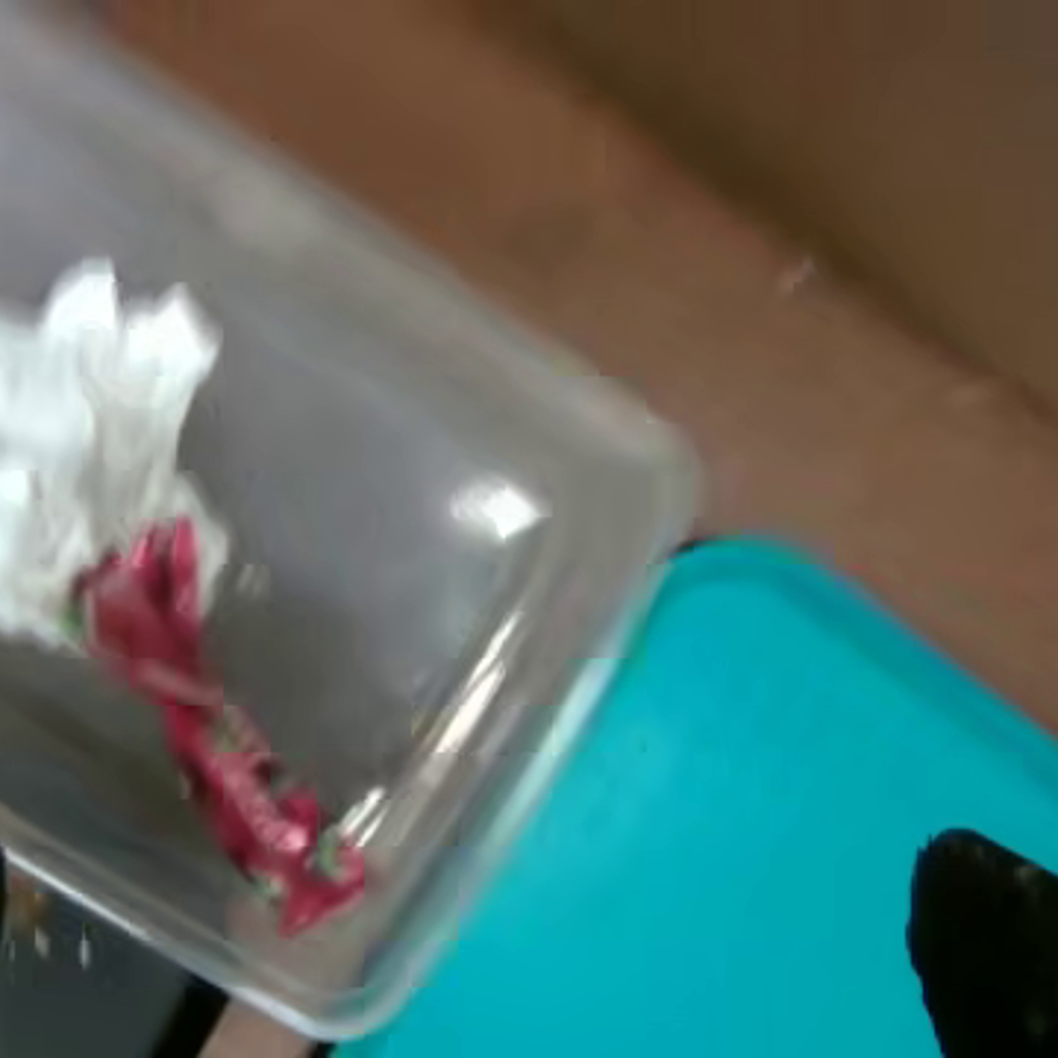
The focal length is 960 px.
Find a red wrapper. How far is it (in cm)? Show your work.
Pixel: (142, 606)
Edges: (124, 554), (313, 923)
Apparent span = √((313 − 124)² + (923 − 554)²) = 415 px
True span ≈ 12.9 cm
Distance from the camera = focal length × true span / apparent span = 960 × 12.9 / 415 = 29.8 cm
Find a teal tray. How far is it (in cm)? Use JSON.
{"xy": [683, 930], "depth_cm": 35.8}
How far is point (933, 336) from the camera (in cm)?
40.8
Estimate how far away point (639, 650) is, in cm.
37.1
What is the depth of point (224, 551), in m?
0.335
